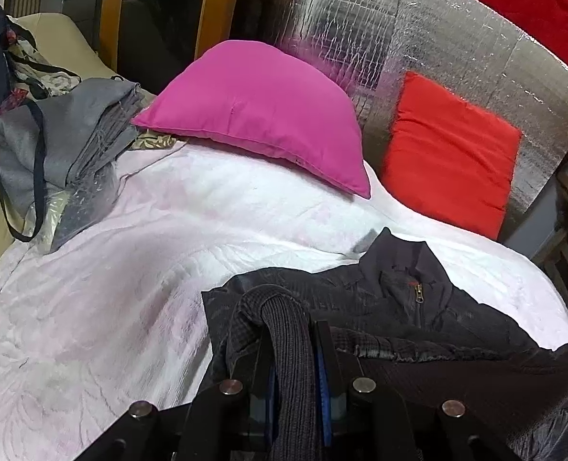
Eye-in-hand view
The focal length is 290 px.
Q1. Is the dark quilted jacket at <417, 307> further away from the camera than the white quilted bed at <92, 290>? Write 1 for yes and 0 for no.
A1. 1

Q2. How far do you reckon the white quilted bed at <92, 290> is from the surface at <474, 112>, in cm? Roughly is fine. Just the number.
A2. 93

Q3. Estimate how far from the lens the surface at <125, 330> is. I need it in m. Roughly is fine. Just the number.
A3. 0.28

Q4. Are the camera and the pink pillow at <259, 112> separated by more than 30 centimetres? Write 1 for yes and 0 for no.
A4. 1

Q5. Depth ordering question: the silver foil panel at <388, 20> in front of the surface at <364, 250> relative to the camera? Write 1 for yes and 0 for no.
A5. 0

